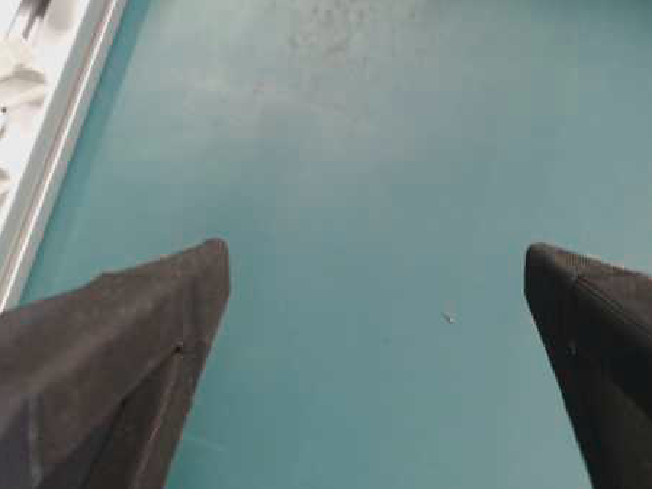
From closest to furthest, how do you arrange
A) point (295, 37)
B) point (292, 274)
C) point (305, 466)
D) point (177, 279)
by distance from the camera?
1. point (177, 279)
2. point (305, 466)
3. point (292, 274)
4. point (295, 37)

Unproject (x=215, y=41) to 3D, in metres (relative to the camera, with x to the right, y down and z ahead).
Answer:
(-0.036, -0.067, 0.304)

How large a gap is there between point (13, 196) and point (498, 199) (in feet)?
0.460

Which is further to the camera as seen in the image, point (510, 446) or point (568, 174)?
point (568, 174)

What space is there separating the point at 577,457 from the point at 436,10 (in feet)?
0.512

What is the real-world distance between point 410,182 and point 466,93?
0.130ft

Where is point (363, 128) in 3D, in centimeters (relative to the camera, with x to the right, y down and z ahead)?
(1.2, -3.7, 29.2)

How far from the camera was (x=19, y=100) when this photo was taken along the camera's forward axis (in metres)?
0.253

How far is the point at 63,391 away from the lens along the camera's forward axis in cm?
8.5

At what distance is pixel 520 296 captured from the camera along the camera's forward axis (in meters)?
0.268

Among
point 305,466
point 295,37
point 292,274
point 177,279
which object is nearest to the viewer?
point 177,279

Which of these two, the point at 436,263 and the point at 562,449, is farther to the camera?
the point at 436,263

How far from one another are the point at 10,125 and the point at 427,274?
0.124 meters

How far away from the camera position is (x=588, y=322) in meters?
0.119

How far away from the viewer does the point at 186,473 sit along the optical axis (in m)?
0.241

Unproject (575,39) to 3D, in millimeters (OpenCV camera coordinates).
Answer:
(85, -70, 312)

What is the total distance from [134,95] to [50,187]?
0.144 ft

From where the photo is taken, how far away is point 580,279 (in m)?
0.125

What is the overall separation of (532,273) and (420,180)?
0.456 feet

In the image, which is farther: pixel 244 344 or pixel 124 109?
pixel 124 109

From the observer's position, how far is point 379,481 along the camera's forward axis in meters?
0.243

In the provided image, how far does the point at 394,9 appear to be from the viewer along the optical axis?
0.314 m

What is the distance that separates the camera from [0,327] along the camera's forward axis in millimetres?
97
